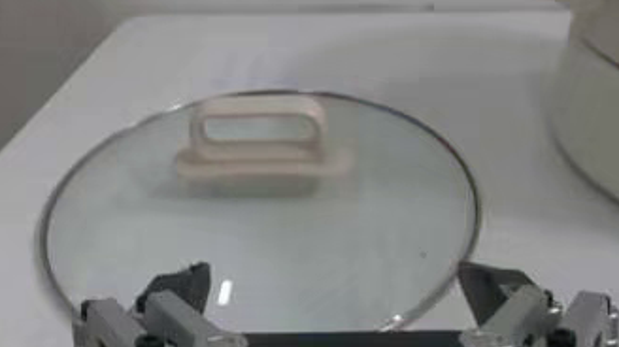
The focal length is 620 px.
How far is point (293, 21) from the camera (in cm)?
70.6
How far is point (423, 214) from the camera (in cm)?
39.6
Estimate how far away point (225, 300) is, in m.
0.34
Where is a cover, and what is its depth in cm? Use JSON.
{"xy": [263, 210], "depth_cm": 40.5}
